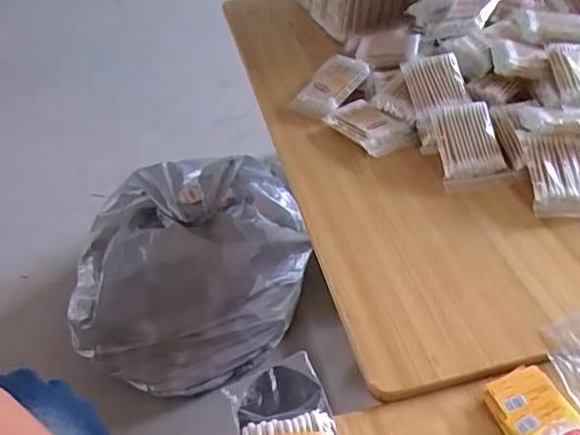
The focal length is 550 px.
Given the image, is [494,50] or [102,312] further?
[102,312]

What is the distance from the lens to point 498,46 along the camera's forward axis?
58.0 centimetres

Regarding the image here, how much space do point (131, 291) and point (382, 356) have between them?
24.06 inches

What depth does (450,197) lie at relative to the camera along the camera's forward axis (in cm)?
50.9

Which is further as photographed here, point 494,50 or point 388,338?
point 494,50

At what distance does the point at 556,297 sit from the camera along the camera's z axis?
1.341ft

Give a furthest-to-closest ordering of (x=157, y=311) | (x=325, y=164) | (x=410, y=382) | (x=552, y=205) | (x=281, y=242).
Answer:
(x=281, y=242), (x=157, y=311), (x=325, y=164), (x=552, y=205), (x=410, y=382)

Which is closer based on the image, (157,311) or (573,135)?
(573,135)

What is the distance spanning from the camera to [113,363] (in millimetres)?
941

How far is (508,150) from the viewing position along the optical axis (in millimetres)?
522

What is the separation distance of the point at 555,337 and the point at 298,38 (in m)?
0.58

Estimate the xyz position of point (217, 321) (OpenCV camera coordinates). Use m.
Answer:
(-0.124, 0.178, 0.943)

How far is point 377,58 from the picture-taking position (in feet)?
2.13

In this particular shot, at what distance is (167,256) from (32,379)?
533 millimetres

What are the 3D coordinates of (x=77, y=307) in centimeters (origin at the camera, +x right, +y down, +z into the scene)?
(-39.2, 16.6, 101.2)

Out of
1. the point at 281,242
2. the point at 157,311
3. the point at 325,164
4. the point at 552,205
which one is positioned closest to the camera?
the point at 552,205

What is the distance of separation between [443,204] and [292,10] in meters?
0.39

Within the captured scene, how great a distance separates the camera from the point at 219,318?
3.095 ft

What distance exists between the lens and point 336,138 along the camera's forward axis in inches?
22.97

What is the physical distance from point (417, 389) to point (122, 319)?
0.66 metres

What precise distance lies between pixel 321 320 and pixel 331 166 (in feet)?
1.70

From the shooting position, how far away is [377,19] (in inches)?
30.43

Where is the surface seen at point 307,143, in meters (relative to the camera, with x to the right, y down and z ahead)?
(0.018, -0.079, 0.588)
